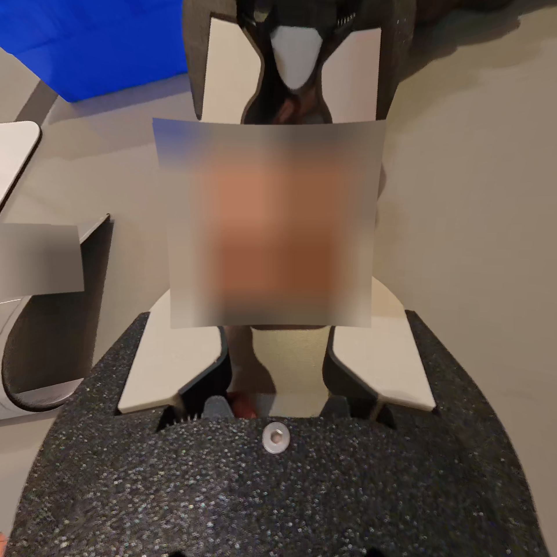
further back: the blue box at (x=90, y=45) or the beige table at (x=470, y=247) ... the blue box
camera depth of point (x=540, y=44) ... 17.9 cm
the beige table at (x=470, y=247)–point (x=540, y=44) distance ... 18.6 cm
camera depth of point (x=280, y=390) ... 13.5 cm
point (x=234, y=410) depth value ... 13.5 cm
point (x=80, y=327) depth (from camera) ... 17.1 cm
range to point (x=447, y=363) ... 7.0 cm
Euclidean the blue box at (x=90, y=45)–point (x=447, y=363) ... 35.9 cm
